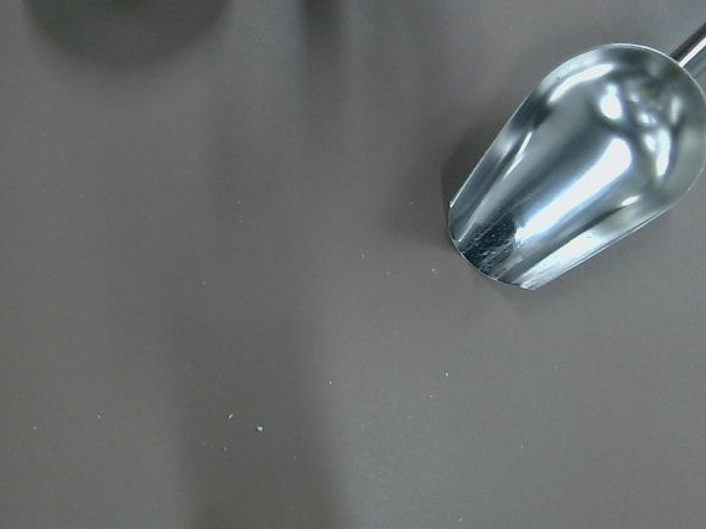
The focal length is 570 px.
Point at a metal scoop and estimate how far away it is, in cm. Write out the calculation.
Pixel: (605, 145)
Endpoints: (551, 72), (645, 223)
Apparent size = sqrt((645 - 551)^2 + (223 - 72)^2) = 178 px
Actual size: about 9.7 cm
Distance from the camera = focal length * actual size / apparent size = 570 * 9.7 / 178 = 31.1 cm
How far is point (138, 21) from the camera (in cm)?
36.1
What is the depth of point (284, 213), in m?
0.352
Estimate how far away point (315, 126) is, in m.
0.353
